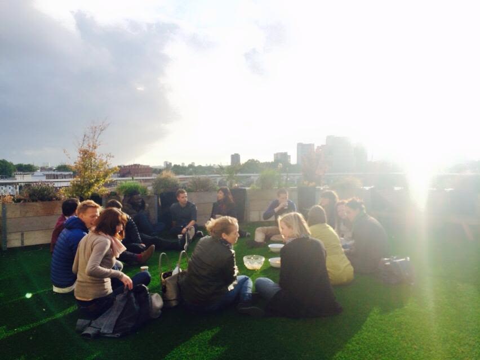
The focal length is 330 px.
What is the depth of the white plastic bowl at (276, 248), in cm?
578.5
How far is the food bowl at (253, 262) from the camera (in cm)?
461.7
